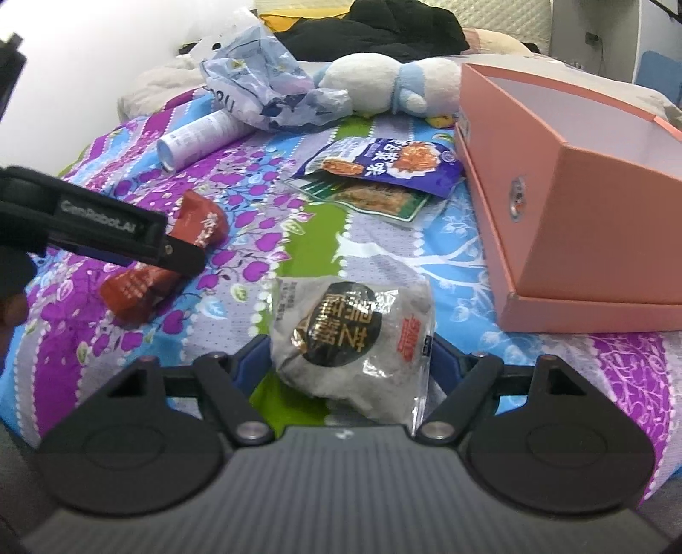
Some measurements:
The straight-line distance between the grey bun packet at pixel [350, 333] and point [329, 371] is 0.018 meters.
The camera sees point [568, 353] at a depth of 0.153 meters.
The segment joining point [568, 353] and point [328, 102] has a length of 0.406 meters.
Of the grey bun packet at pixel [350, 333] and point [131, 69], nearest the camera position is the grey bun packet at pixel [350, 333].
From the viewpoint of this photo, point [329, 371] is 0.120 meters away.
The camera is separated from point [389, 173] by 0.290 meters.
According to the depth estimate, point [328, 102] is 0.400 meters from the camera.
